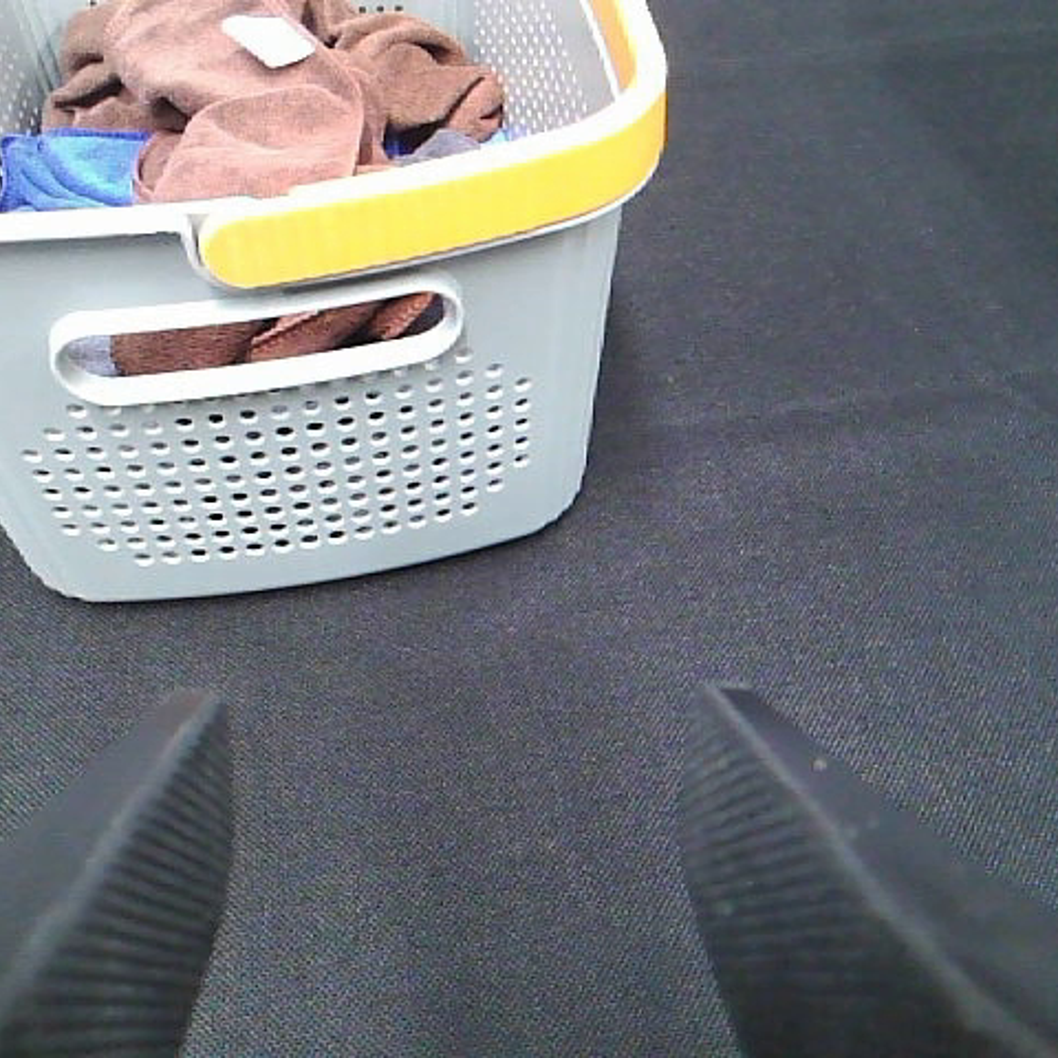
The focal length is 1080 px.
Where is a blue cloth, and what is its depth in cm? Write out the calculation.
Pixel: (67, 166)
Edge pixels: (3, 169), (133, 169)
Apparent size = 133 - 3 = 130 px
True size ≈ 6.1 cm
Depth = focal length × true size / apparent size = 1080 × 6.1 / 130 = 50.7 cm
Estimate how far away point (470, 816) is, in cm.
36.8
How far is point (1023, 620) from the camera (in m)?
0.412
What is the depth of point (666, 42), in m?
0.699
